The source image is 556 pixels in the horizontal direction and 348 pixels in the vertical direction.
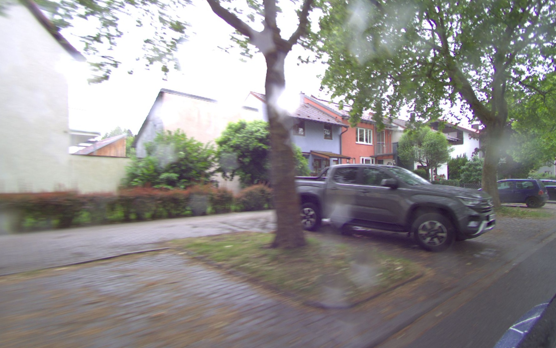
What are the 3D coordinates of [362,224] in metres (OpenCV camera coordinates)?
(2.00, 1.15, 7.41)

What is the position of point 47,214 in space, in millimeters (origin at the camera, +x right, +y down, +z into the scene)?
(-6201, 1047, 8209)

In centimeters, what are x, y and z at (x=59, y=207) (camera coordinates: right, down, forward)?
(-595, 88, 831)

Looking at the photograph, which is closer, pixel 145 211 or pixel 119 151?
pixel 145 211

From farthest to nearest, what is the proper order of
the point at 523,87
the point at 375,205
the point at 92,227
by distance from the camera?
the point at 523,87, the point at 92,227, the point at 375,205

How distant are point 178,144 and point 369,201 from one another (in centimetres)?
1097

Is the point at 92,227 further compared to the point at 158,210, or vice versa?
the point at 158,210

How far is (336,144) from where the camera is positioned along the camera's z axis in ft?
88.3

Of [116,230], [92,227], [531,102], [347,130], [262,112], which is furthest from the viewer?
[347,130]

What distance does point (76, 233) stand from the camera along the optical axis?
754 cm

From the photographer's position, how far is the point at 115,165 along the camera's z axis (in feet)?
50.5

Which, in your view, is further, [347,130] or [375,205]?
[347,130]

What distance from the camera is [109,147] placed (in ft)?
111

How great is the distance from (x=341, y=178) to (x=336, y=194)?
43 cm

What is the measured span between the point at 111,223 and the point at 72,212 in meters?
1.09

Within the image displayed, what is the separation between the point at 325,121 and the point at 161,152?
13908mm

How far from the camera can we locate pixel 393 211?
7.02 metres

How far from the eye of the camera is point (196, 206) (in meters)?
11.1

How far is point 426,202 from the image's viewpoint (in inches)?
254

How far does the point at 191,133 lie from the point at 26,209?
440 inches

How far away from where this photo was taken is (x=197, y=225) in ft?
29.1

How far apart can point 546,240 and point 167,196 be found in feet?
34.9

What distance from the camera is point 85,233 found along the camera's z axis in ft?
24.6
